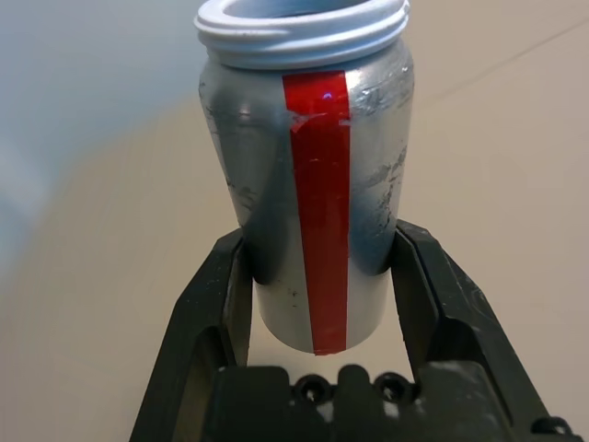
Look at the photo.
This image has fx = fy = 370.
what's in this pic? A black two-jaw gripper is holding a silver can-like container with a white threaded rim and a red stripe down its side, against a plain beige and bluish-grey background.
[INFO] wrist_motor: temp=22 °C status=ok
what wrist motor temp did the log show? The log shows the wrist motor at 22 °C.
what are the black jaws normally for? Gripping and holding objects
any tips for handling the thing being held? Grip it gently so the sides don't get dented.
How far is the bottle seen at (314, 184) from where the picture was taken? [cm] 7.9
